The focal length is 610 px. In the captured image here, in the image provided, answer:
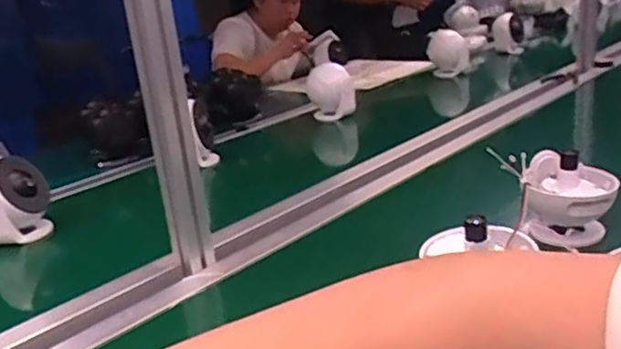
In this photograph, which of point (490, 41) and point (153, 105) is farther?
point (490, 41)

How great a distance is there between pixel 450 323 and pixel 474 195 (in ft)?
2.105

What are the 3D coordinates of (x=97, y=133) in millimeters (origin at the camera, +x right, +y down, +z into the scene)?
(-467, -89, 1339)

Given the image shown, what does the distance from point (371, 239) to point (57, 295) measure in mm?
588

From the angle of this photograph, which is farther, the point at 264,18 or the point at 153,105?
the point at 264,18

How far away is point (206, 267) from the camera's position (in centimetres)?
81.8

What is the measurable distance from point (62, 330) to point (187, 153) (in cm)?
25.4

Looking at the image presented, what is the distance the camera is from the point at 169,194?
0.793m

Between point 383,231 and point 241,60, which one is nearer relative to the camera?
point 383,231

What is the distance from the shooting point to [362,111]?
8.214 ft

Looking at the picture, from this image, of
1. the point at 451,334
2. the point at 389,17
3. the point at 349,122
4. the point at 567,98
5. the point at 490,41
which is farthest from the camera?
the point at 389,17

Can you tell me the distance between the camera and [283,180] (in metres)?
1.836

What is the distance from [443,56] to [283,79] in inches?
22.48

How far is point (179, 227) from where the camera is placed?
80.3 centimetres

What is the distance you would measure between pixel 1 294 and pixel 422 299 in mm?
989

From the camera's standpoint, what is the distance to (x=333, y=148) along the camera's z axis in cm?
158.0

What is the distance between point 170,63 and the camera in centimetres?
74.0

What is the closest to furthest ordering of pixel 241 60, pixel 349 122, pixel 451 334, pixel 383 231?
pixel 451 334 < pixel 383 231 < pixel 349 122 < pixel 241 60

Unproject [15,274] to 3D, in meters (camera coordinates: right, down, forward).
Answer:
(-0.479, 0.163, 0.994)

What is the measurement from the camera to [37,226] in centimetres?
103.6

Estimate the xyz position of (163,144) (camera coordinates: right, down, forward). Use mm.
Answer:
(-187, -38, 775)

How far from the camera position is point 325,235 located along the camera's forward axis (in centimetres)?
88.6

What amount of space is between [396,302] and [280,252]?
0.672 meters
